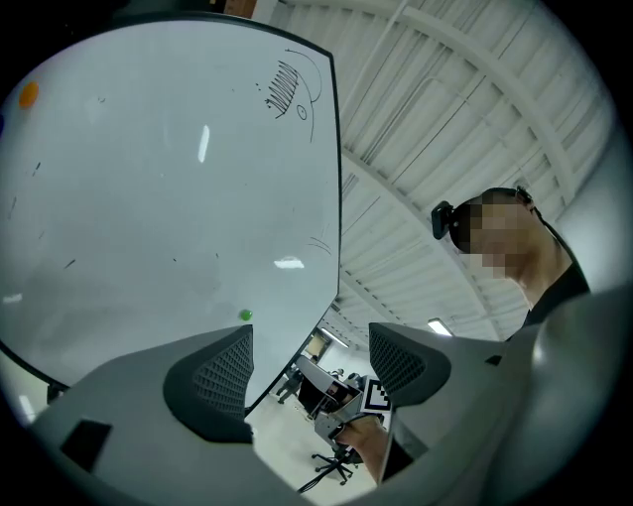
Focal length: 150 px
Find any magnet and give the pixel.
(245, 316)
